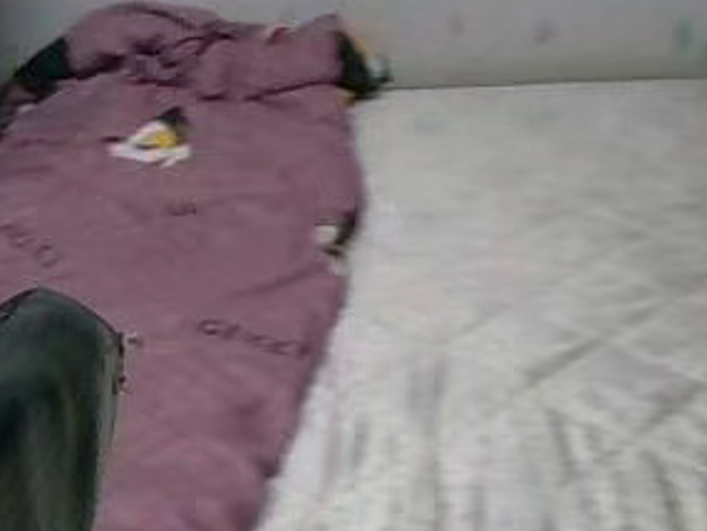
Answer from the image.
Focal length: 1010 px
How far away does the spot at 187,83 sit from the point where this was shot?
1.303 metres

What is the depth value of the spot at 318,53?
1.285 metres

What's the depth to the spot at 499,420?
0.714 metres

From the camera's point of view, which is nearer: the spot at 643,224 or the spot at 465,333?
the spot at 465,333

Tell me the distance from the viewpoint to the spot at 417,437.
0.704 metres

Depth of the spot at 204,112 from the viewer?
1.224 metres

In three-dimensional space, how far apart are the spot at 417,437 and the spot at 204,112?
0.644 metres

